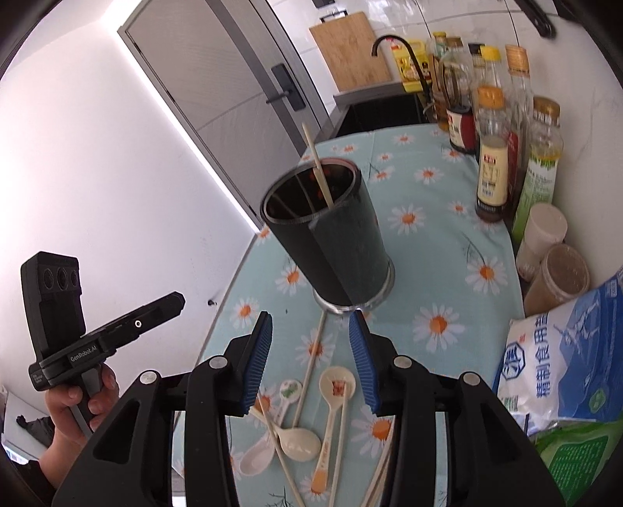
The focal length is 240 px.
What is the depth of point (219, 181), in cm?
165.2
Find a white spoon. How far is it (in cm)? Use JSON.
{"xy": [257, 460], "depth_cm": 20.0}
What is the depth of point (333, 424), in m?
0.222
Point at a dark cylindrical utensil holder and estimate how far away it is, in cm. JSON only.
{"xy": [331, 241], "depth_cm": 21.4}
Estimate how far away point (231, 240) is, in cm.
180.8
